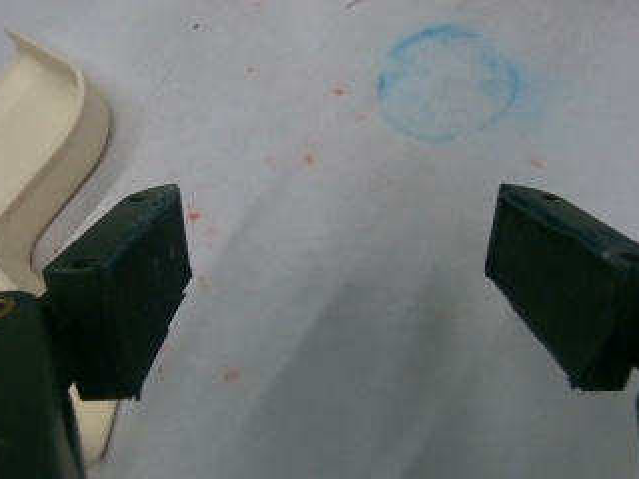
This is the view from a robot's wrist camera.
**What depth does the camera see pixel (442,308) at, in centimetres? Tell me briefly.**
From the lens, pixel (442,308) is about 12.0 centimetres away.

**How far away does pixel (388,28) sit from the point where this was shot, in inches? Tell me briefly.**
In this image, the depth of pixel (388,28) is roughly 6.4 inches.

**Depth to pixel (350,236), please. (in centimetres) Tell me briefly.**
The z-distance from the camera to pixel (350,236) is 13.6 centimetres.

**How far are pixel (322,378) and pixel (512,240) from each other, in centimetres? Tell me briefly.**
The vector from pixel (322,378) to pixel (512,240) has a length of 6.3 centimetres.

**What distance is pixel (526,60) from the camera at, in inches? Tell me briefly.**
Measured from the camera, pixel (526,60) is 5.6 inches away.

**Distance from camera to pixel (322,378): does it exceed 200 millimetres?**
no

